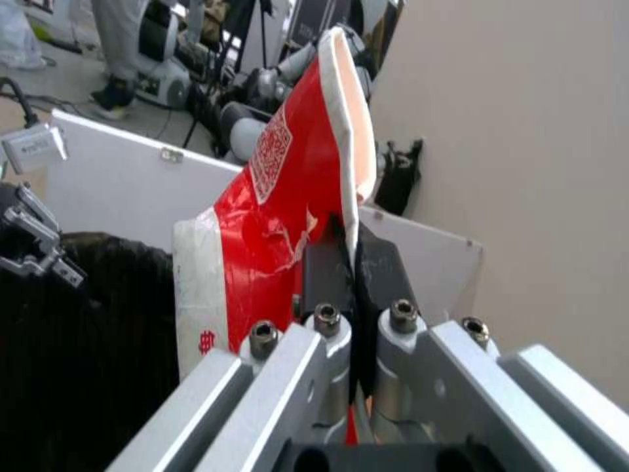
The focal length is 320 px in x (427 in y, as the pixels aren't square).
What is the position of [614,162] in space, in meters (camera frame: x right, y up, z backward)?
(1.222, 0.228, -1.292)

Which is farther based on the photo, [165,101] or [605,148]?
[165,101]

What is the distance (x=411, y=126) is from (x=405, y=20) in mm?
595

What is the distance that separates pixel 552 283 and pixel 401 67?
138.6 centimetres

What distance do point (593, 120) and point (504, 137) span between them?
353 millimetres

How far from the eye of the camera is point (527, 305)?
4.870 ft

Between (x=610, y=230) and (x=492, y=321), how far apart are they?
54.8 centimetres

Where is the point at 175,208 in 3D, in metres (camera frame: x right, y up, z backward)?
(-0.326, 0.051, -0.748)

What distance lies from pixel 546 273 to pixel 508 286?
16.9 centimetres

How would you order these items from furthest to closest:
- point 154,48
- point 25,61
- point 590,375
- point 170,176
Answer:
point 154,48, point 25,61, point 590,375, point 170,176

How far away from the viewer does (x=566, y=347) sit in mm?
1356

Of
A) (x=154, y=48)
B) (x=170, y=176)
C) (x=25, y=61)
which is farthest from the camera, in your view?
(x=154, y=48)

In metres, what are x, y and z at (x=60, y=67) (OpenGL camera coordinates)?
(-1.629, 0.817, -2.033)

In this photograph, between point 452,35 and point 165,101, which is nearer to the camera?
point 452,35

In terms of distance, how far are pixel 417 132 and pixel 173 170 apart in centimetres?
171.7

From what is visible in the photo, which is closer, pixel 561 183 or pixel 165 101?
pixel 561 183

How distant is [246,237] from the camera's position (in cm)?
14.6

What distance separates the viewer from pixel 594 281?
4.292ft

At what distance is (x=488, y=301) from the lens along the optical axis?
1.621 metres

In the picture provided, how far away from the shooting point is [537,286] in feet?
4.796

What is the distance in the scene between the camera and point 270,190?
15.1cm

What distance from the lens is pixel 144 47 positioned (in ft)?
7.213

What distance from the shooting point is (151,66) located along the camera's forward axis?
2.241 metres
